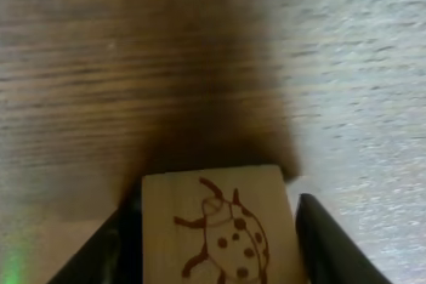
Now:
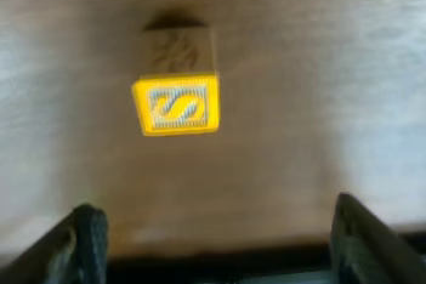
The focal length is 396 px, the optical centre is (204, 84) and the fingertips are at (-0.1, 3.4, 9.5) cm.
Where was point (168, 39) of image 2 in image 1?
[206, 197]
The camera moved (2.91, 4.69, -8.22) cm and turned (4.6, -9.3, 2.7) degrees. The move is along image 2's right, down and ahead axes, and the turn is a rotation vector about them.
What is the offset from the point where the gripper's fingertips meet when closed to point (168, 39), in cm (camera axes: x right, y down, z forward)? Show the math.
Match in image 1: (206, 197)
Lens distortion: small
With the camera's turn undone = (206, 197) rotated by (-4.6, 9.3, -2.7) degrees = (278, 233)
Disparity in y = 233 − 39 = 194 px
Pixels from centre = 233 − 84 = 149 px
Depth = (focal length × move down − pixels from centre × move ahead) / disparity = (396 × 4.69 − 149 × (-8.22)) / 194 = (1857.24 − (-1224.78)) / 194 = 3082.02 / 194 = 15.9 cm
Right of the camera = (x − centre x) × depth / focal length = (168 − 204) × 15.9 / 396 = -1.4 cm
Down from the camera = (y − centre y) × depth / focal length = (39 − 84) × 15.9 / 396 = -1.8 cm
From the fingertips = (right, down, depth) − fingertips = (-1.4, -1.8, 15.9) − (-0.1, 3.4, 9.5) = (-1.3, -5.2, 6.4) cm
If I closed now, would that point be between the fingertips? no
